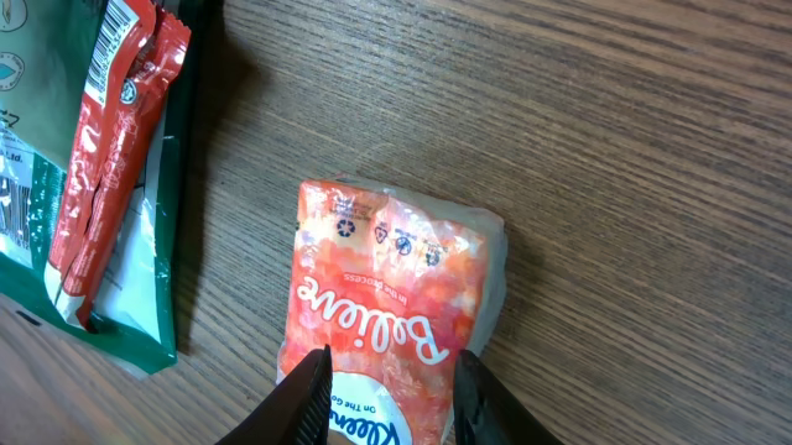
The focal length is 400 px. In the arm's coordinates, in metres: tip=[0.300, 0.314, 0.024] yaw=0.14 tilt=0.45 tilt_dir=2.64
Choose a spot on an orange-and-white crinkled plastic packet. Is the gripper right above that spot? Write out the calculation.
Orange-and-white crinkled plastic packet: pixel (397, 296)
Going straight down, the gripper lands at: (402, 354)
Gap right in the image ≈ -0.001 m
Gap up in the image ≈ 0.015 m
Image right, in the arm's axes = (cos(yaw), sin(yaw)) = (cos(0.14), sin(0.14)) = (0.990, 0.140)
Image up, in the arm's axes = (-sin(yaw), cos(yaw)) = (-0.140, 0.990)
Move = gap right × image right + gap up × image up = -0.001 × (0.990, 0.140) + 0.015 × (-0.140, 0.990) = (-0.003, 0.015) m
Target = tip + move = (0.300, 0.314) + (-0.003, 0.015) = (0.297, 0.329) m
Length of the move = √((-0.003)² + 0.015²) = 0.015 m
Lined up (within 0.02 m)? 0.015 < 0.02, so yes
